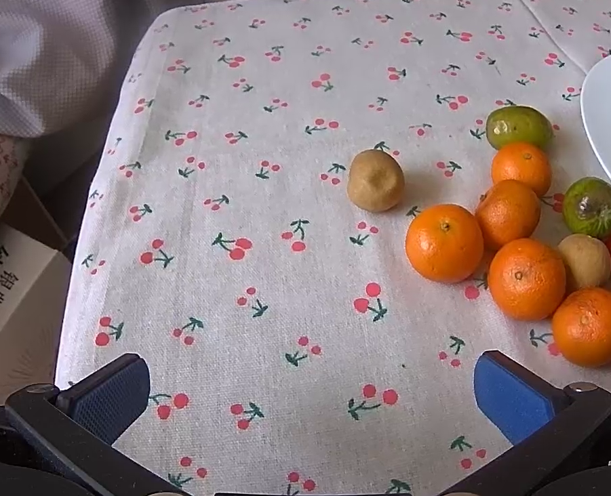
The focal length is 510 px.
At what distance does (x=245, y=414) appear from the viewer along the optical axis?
0.18 m

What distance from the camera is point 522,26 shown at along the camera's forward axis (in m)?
0.32

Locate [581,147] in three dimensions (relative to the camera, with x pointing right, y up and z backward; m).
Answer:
(0.151, 0.055, -0.245)

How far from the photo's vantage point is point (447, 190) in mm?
238

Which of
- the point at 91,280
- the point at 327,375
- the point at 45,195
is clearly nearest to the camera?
the point at 327,375

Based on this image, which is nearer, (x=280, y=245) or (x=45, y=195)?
(x=280, y=245)

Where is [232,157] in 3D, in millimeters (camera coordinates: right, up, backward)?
(-38, 47, -258)

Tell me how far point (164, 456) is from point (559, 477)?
145mm

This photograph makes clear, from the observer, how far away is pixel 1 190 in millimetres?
391

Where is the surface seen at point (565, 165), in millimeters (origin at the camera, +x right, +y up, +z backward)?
(136, 43, -239)

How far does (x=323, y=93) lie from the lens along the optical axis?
288 mm

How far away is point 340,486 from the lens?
162mm

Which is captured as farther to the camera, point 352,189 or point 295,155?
point 295,155

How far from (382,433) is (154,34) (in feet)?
1.05

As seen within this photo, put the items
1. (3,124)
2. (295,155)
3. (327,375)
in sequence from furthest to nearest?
1. (3,124)
2. (295,155)
3. (327,375)

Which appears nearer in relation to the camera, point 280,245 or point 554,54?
point 280,245

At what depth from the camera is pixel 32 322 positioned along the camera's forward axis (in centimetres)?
38.5

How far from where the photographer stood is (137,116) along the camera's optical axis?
0.934 ft

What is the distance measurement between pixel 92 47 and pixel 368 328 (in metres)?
0.40

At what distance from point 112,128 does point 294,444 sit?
22.1 cm

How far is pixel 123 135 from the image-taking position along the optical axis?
0.28 m

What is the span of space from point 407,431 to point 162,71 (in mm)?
264
